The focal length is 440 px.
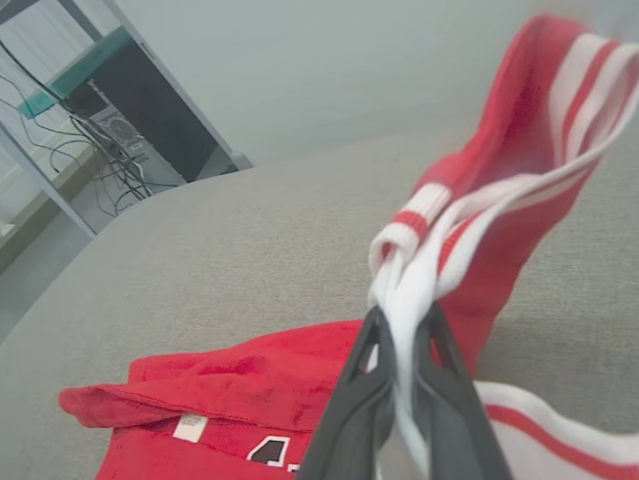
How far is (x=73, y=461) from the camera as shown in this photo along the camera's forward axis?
0.355m

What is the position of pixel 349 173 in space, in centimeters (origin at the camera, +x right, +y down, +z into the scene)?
(3.1, -6.6, 44.2)

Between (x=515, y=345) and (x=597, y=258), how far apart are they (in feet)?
0.233

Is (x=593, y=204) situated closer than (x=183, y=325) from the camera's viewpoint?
Yes

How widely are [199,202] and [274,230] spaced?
0.615ft

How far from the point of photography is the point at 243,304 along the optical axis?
1.241 ft

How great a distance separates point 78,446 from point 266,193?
0.290m

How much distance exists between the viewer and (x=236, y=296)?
0.392 meters

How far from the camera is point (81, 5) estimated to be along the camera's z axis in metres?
1.448

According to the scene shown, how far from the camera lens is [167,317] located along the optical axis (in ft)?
1.401

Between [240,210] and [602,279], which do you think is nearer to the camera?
[602,279]

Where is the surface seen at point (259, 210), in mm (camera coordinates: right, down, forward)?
(-61, -30, 483)

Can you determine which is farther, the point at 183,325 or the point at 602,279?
the point at 183,325

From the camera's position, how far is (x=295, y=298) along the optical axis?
34.8cm

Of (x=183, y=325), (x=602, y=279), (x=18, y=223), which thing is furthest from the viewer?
(x=18, y=223)

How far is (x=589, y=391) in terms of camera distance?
0.589ft

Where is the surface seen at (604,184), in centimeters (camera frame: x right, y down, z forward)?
(18.7, -3.8, 26.2)

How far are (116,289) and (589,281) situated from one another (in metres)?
0.489

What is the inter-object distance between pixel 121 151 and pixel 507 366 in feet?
4.507

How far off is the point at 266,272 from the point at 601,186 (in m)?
0.274

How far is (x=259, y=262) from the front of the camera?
0.411 metres

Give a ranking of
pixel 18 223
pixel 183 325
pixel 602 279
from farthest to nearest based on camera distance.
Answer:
pixel 18 223
pixel 183 325
pixel 602 279

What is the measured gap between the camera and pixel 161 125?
139.3 cm
